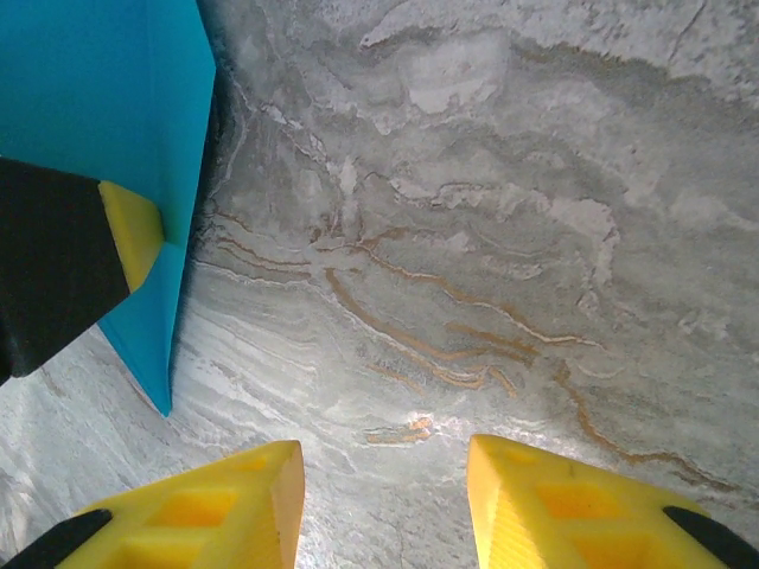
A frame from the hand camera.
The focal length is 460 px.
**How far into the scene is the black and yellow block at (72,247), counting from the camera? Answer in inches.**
5.1 inches

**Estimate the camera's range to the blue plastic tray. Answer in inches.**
6.3 inches

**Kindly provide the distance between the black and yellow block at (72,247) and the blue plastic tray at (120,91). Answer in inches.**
2.6 inches

